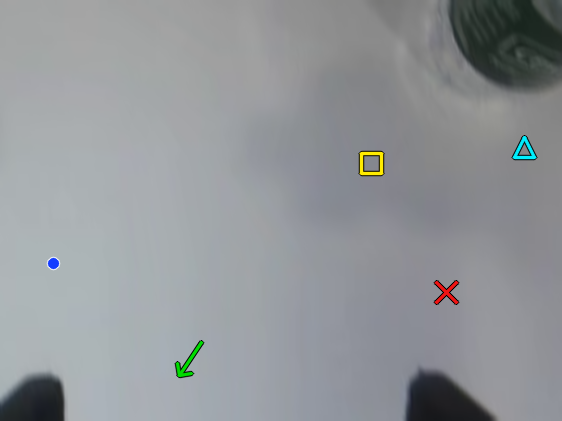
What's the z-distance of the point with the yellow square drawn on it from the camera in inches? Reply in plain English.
The camera sees the point with the yellow square drawn on it at a depth of 13.0 inches.

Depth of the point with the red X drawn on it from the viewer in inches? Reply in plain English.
Looking through the camera, the point with the red X drawn on it is about 13.0 inches away.

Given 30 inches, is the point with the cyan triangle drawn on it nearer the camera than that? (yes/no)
yes

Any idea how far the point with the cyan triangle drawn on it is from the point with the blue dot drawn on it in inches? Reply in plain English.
The point with the cyan triangle drawn on it and the point with the blue dot drawn on it sit about 7.9 inches from each other.

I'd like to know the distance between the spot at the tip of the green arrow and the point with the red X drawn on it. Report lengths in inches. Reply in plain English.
The actual distance between the spot at the tip of the green arrow and the point with the red X drawn on it is close to 4.5 inches.

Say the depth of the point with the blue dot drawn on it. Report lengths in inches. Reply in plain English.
In this image, the depth of the point with the blue dot drawn on it is roughly 11.9 inches.

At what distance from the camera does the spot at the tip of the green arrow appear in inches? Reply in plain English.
The distance from the camera to the spot at the tip of the green arrow is 12.1 inches.

